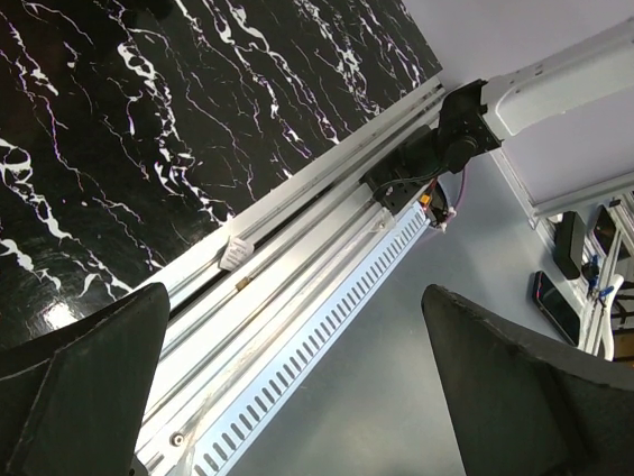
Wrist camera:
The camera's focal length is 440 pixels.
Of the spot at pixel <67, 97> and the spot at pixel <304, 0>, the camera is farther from the spot at pixel <304, 0>.
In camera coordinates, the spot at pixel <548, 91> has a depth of 472 mm.
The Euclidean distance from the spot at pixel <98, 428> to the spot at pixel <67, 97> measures 364 mm.
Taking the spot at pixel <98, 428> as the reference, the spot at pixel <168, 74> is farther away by 347 mm.
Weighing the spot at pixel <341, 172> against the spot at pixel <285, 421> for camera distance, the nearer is the spot at pixel <285, 421>.
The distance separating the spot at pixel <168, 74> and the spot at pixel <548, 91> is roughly 401 mm.
